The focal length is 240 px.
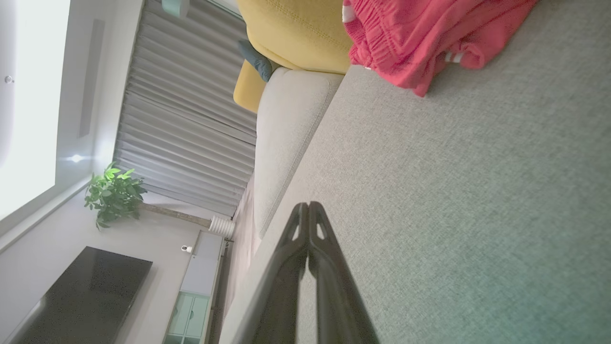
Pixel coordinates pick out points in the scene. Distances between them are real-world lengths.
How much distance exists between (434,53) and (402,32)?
0.025 meters

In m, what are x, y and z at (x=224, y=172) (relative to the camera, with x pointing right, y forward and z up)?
(-1.407, 4.043, 0.320)

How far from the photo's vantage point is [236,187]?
4.207m

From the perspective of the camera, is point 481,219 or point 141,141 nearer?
point 481,219

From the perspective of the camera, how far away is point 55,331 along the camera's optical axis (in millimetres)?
1831

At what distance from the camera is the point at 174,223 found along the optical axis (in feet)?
11.466

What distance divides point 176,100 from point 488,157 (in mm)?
4056

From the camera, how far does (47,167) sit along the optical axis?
2584 mm

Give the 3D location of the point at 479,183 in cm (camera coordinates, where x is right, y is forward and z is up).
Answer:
(9.7, 13.0, 0.4)

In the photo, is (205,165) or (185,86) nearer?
(185,86)

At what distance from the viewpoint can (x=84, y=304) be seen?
2098mm

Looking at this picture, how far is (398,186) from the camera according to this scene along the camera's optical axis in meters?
0.180

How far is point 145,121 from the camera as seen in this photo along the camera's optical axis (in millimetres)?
3472

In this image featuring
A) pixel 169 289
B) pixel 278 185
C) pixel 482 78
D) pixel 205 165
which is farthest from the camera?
pixel 205 165

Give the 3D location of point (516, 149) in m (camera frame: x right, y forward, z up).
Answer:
(0.109, 0.119, 0.022)

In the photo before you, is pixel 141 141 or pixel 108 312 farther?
pixel 141 141

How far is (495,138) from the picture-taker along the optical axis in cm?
12.9

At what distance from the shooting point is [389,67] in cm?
17.6

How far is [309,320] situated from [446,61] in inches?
9.88

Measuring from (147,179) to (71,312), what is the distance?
7.672 ft

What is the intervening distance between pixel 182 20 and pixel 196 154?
183.7cm

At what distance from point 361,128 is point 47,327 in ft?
9.770

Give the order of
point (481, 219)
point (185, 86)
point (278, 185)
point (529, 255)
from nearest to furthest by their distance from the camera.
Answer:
point (529, 255) < point (481, 219) < point (278, 185) < point (185, 86)
